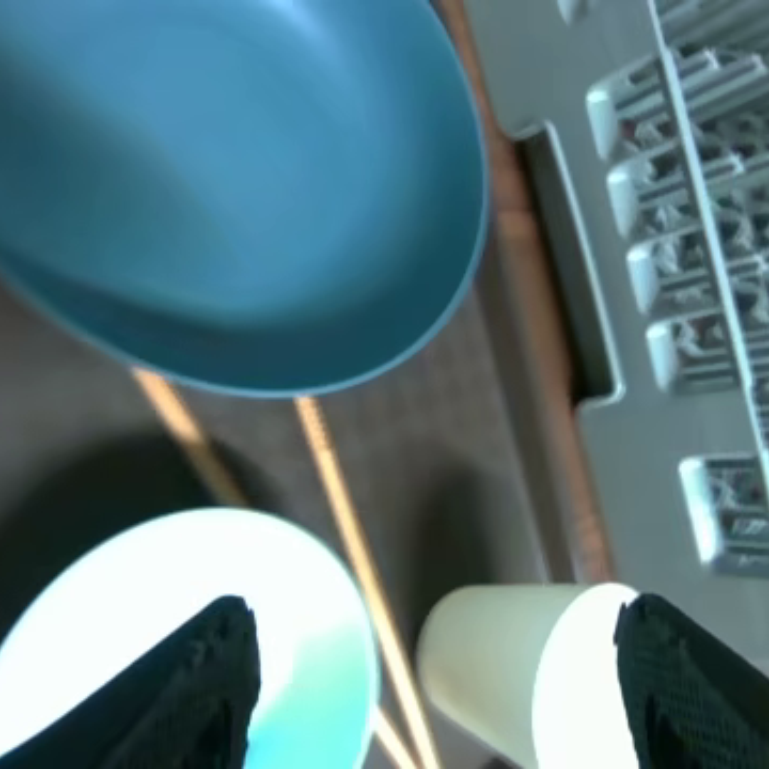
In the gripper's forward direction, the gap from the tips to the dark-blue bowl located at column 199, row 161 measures 20.7 centimetres.
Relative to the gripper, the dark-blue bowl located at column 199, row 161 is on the left.
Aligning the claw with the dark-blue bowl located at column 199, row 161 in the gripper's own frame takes 9.0 centimetres to the left and 3.3 centimetres up.
